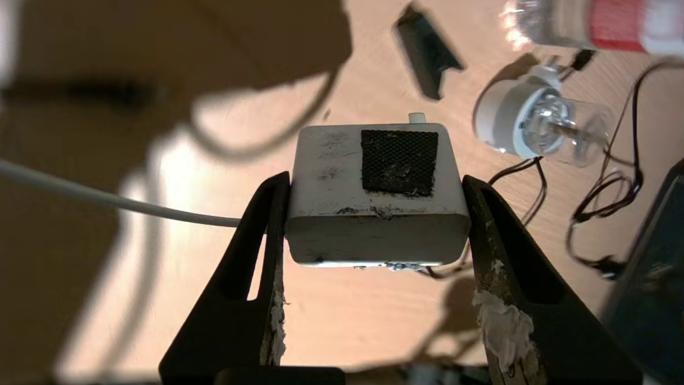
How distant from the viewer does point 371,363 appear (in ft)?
1.342

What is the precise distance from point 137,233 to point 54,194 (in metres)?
0.050

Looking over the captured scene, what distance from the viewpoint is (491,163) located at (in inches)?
14.22

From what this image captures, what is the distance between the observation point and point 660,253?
1.963ft

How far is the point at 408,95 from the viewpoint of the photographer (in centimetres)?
28.7

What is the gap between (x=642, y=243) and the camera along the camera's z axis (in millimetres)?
621

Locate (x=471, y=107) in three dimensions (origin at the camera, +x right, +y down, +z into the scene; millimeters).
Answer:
(108, -71, 319)

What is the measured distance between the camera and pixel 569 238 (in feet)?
1.715

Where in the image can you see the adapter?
[375, 193]

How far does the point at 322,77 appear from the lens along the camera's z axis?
9.73 inches

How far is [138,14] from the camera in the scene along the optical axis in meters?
0.206

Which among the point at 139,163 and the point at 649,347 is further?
the point at 649,347

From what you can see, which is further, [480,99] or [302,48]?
[480,99]

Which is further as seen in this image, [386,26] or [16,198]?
[386,26]

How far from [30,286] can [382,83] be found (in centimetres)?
25.6

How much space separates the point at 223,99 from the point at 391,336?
0.303 metres

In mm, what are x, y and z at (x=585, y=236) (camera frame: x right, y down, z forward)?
(351, 63, 541)

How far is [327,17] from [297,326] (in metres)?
0.247
